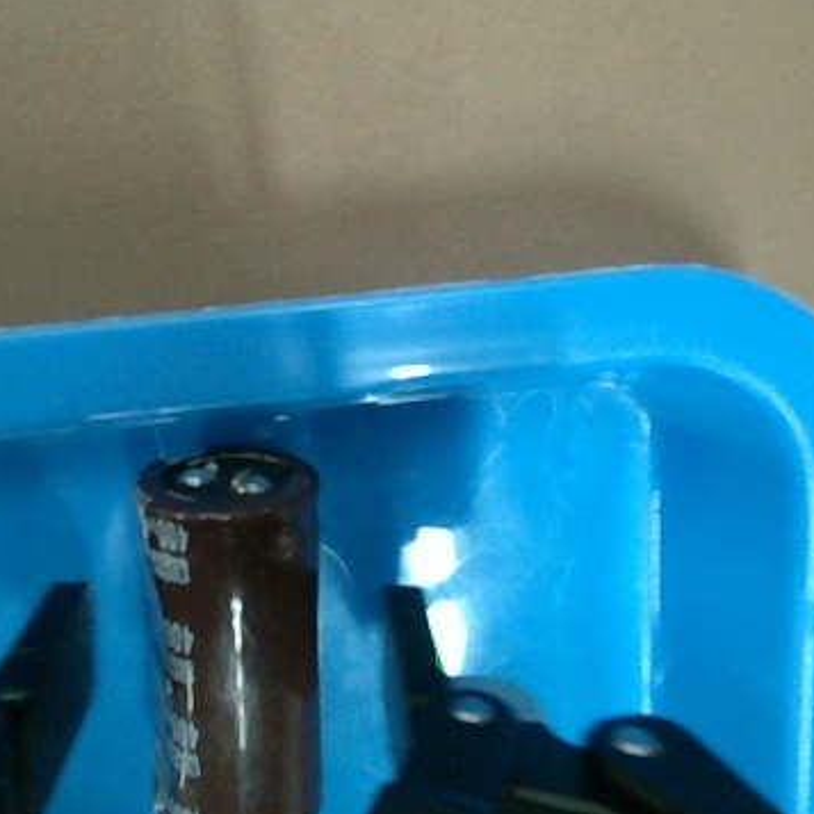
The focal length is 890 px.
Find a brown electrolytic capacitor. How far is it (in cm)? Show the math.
Location: (231, 685)
Edges: (159, 657), (317, 655)
Apparent span = √((317 − 159)² + (657 − 655)²) = 158 px
True span ≈ 2.4 cm
Distance from the camera = focal length × true span / apparent span = 890 × 2.4 / 158 = 13.5 cm
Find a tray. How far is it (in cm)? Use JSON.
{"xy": [466, 320], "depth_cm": 11.8}
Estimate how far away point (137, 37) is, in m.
0.14
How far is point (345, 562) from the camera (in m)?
0.16
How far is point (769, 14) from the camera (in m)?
0.15
